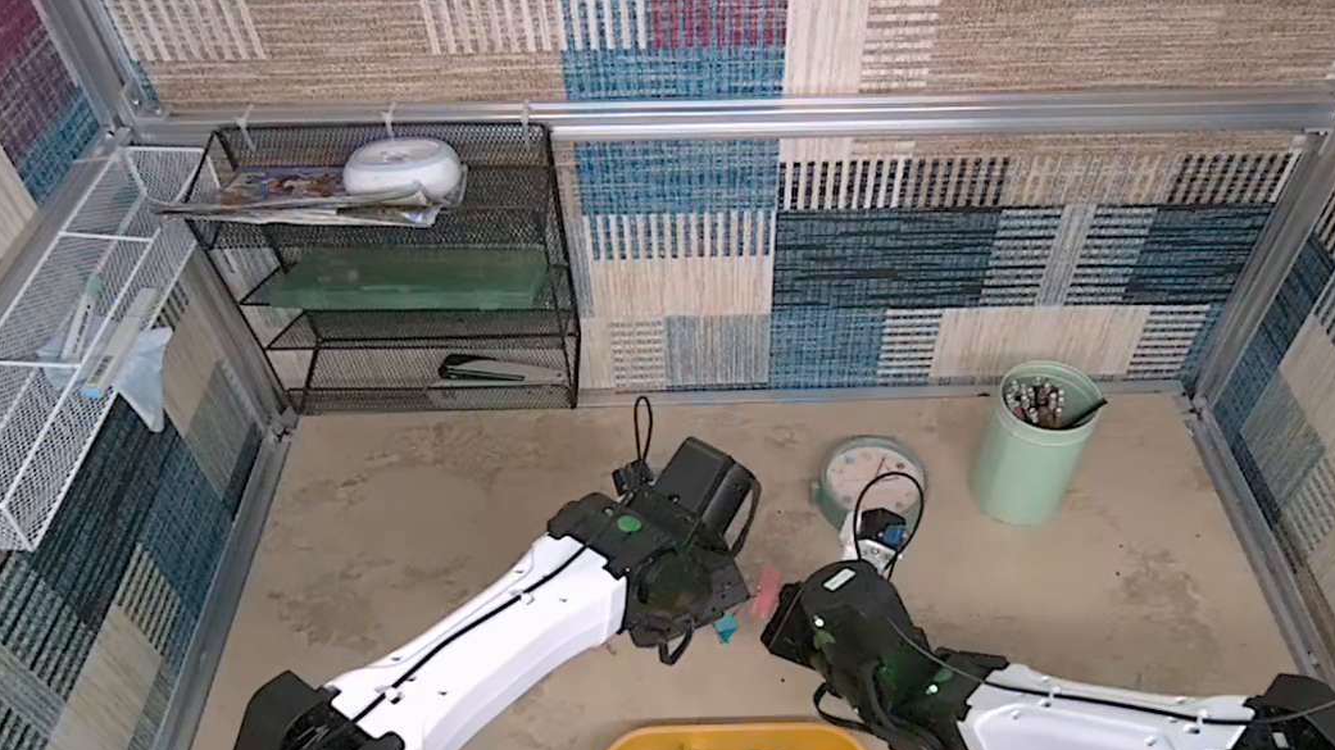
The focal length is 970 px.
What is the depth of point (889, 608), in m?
0.683
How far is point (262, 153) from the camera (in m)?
0.953
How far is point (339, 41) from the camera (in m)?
0.901
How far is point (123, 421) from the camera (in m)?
0.747
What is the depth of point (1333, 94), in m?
0.959
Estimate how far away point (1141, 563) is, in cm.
106.7
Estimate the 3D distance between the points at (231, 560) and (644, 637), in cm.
62.1
